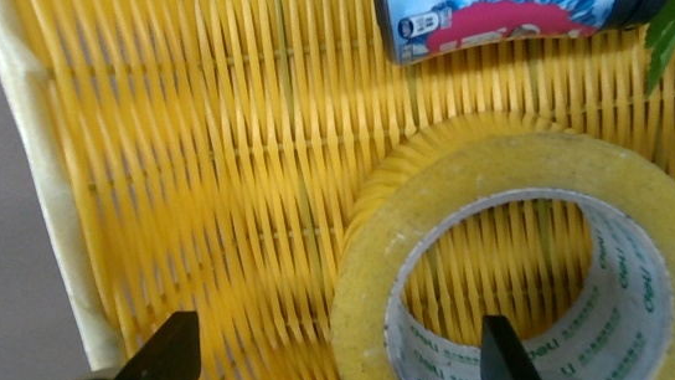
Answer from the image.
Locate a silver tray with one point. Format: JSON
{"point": null}

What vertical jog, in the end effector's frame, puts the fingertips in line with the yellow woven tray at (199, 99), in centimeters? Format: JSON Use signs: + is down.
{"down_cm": -7.7}

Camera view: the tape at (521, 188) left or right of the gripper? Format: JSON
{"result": "right"}

